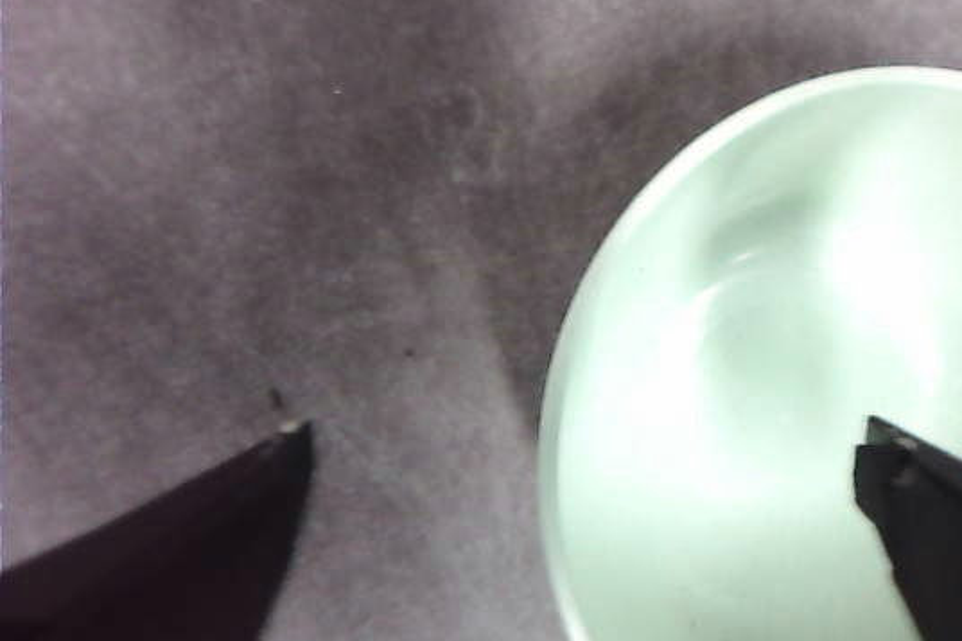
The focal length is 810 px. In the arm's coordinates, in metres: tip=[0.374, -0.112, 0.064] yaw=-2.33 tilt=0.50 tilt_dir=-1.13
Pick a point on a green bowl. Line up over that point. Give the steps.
Green bowl: at (907, 245)
Spot straight below the gripper: (573, 441)
Offset right in the image: about 0.085 m
Offset up in the image: about 0.042 m
Image right, in the arm's axes = (cos(yaw), sin(yaw)) = (cos(-2.33), sin(-2.33)) = (-0.688, -0.725)
Image up, in the arm's axes = (-sin(yaw), cos(yaw)) = (0.725, -0.688)
Move = offset right * image right + offset up * image up = 0.085 * (-0.688, -0.725) + 0.042 * (0.725, -0.688) = (-0.028, -0.091) m
Goal = tip + move = (0.374, -0.112) + (-0.028, -0.091) = (0.346, -0.203) m
Length of the move = sqrt((-0.028)^2 + (-0.091)^2) = 0.095 m
Already lined up (within 0.02 m)? 0.095 >= 0.02, so no
